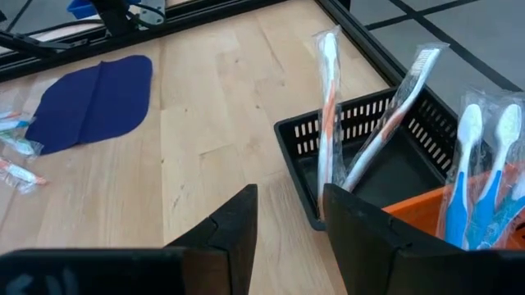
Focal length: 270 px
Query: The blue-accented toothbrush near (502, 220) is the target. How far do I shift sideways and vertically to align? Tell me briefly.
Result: Just 15.4 cm right and 5.4 cm down.
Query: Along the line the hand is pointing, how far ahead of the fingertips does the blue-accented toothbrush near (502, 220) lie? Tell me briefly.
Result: 5.7 cm.
